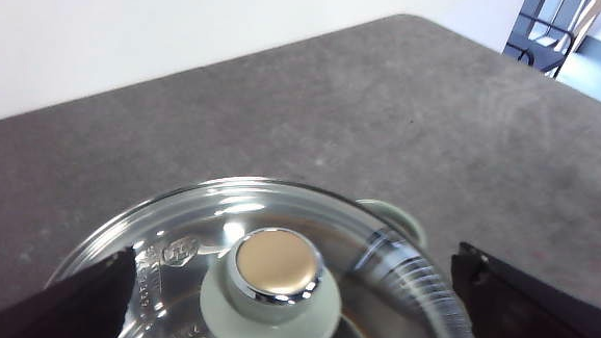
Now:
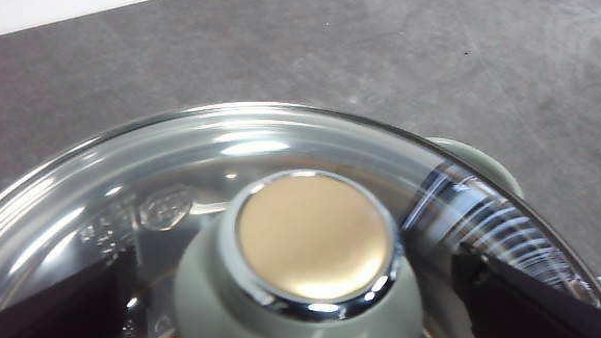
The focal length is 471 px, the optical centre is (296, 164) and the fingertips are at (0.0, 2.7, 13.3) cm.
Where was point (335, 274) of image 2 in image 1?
[287, 282]
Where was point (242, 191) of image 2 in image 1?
[239, 240]
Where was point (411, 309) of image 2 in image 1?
[331, 303]
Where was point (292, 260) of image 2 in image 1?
[266, 275]
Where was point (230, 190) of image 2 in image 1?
[224, 239]
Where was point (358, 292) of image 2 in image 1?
[299, 290]
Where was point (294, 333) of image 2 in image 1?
[268, 313]
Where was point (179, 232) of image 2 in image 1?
[191, 268]
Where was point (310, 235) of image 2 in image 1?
[275, 262]
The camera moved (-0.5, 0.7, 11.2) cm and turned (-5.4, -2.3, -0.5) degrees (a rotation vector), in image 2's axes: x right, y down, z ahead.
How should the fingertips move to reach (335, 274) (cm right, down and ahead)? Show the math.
In image 1: (287, 282)
Lens distortion: small
With the camera's turn undone = (287, 282) rotated by (5.4, 2.3, 0.5) degrees = (305, 236)
Disparity in y = 236 - 274 = -38 px
Pixels from centre = 236 - 164 = 72 px
Depth = (focal length * move down - pixels from centre * move ahead) / disparity = (471 * 0.7 - 72 * 11.2) / (-38) = (329.7 - 806.4) / (-38) = -476.7 / (-38) = 12.5 cm
Right of the camera = (x - centre x) * depth / focal length = (335 - 296) * 12.5 / 471 = 1.0 cm
Down from the camera = (y - centre y) * depth / focal length = (274 - 164) * 12.5 / 471 = 2.9 cm
Offset = (right, down, depth) - fingertips = (1.0, 2.9, 12.5) - (0.0, 2.7, 13.3) = (1.0, 0.2, -0.8) cm
Would the fingertips close on that exact spot? yes
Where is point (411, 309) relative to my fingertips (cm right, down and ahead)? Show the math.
In image 1: (331, 303)
Lens distortion: small
With the camera's turn undone = (331, 303) rotated by (5.4, 2.3, 0.5) degrees = (348, 257)
Disparity in x = 348 - 411 = -63 px
Pixels from centre = 348 - 296 = 52 px
Depth = (focal length * move right - pixels from centre * move ahead) / disparity = (471 * (-0.5) - 52 * 11.2) / (-63) = (-235.5 - 582.4) / (-63) = -817.9 / (-63) = 13.0 cm
Right of the camera = (x - centre x) * depth / focal length = (411 - 296) * 13.0 / 471 = 3.2 cm
Down from the camera = (y - centre y) * depth / focal length = (309 - 164) * 13.0 / 471 = 4.0 cm
Offset = (right, down, depth) - fingertips = (3.2, 4.0, 13.0) - (0.0, 2.7, 13.3) = (3.2, 1.3, -0.3) cm
Would the fingertips close on that exact spot? maybe
